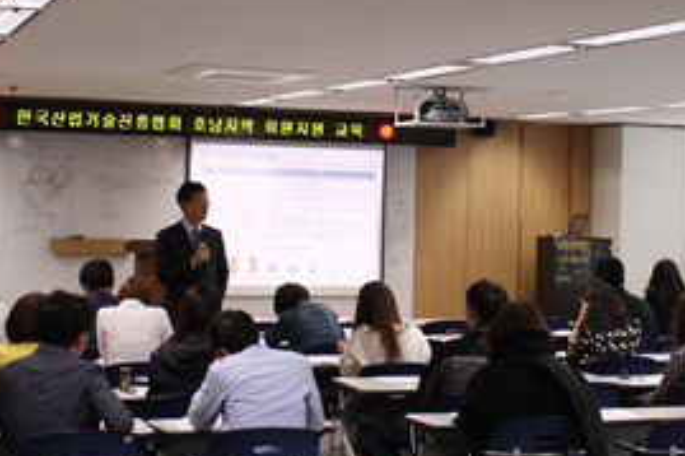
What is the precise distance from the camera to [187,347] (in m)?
7.53

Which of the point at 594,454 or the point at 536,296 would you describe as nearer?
the point at 594,454

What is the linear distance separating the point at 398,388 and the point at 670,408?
57.3 inches

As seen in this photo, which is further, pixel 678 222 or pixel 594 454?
pixel 678 222

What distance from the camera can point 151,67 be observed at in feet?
37.7

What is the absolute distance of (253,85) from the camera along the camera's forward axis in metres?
12.8

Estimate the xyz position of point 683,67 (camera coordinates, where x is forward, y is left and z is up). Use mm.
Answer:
(10239, -2515, 1178)

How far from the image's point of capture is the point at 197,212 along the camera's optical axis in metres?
9.59

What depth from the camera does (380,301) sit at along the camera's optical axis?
27.5ft

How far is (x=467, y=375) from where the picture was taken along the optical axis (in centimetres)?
740

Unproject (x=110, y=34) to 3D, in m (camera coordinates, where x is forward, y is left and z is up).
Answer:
(9.18, 1.47, 1.24)

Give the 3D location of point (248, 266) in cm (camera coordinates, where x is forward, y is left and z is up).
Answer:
(1659, 107, -43)

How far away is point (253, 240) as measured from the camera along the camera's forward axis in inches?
653

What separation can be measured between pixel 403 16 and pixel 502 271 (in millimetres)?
10499

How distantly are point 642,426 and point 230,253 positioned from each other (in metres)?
9.62

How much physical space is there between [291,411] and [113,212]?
388 inches

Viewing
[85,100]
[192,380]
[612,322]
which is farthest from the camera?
[85,100]

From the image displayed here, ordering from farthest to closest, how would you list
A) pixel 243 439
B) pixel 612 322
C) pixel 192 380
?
pixel 612 322, pixel 192 380, pixel 243 439

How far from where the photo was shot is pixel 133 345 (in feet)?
28.7

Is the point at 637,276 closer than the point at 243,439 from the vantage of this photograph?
No

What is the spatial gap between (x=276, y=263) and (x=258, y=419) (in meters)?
10.3

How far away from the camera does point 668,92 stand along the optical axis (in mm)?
12662

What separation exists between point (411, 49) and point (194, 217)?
183 cm
